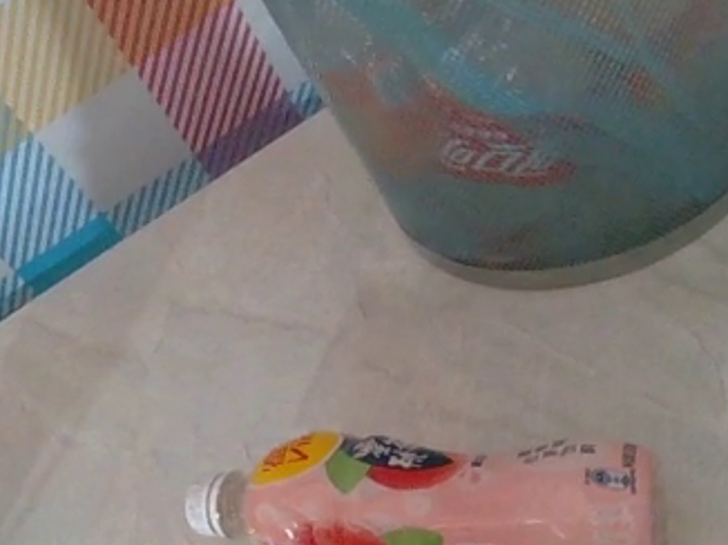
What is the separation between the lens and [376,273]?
1.702ft

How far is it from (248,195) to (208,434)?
7.53 inches

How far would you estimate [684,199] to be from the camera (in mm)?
430

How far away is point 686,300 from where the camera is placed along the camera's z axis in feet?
1.413

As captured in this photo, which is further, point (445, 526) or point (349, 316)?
point (349, 316)

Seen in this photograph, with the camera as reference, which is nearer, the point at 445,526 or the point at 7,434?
the point at 445,526

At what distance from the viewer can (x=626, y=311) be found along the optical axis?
439mm

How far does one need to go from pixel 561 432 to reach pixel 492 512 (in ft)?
0.289

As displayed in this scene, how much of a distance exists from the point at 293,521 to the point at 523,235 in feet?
0.591

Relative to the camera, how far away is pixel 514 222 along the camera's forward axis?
0.433 meters

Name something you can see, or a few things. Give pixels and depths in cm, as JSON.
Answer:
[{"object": "pink drink bottle", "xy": [461, 526], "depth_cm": 33.7}, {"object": "table", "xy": [146, 380], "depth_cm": 53.5}]

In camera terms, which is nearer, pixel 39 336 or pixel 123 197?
pixel 39 336

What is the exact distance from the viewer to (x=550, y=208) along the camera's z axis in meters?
0.420

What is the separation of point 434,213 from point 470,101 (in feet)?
0.307

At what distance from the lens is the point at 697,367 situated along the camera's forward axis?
15.99 inches

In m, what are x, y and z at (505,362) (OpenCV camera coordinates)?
(0.071, 0.046, 0.446)

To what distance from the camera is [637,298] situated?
441 mm

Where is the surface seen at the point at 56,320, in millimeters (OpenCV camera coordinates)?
(-218, 34, 608)
